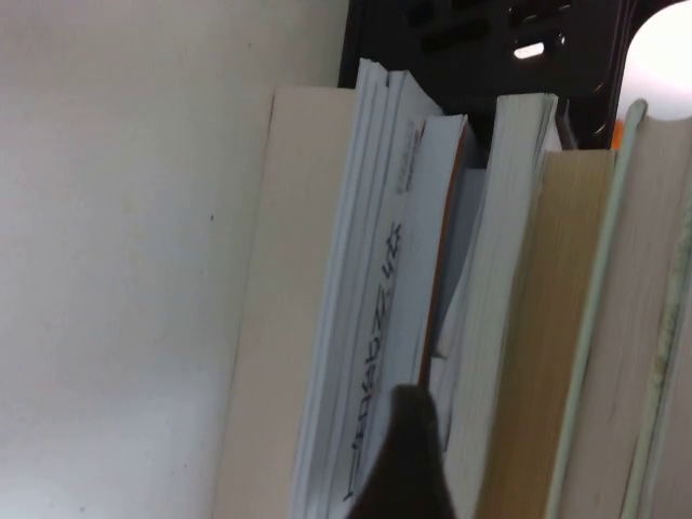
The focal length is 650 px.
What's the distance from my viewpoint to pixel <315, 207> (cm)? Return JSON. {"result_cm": 22.4}
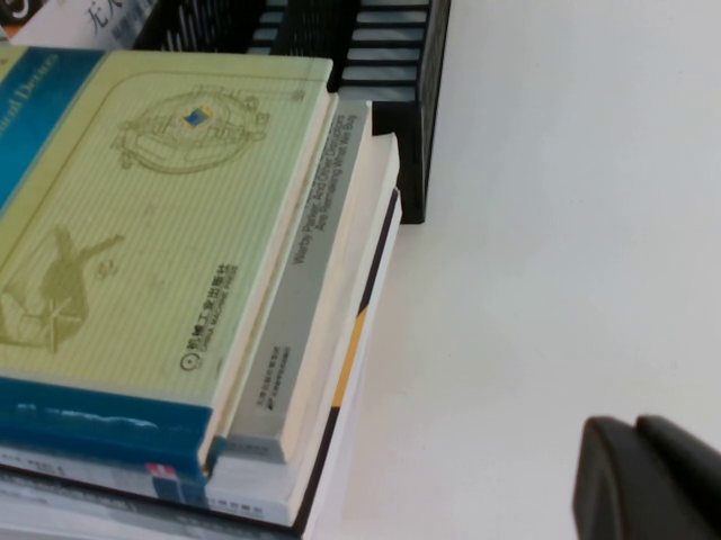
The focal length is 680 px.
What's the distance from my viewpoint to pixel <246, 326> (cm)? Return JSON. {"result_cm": 23.7}
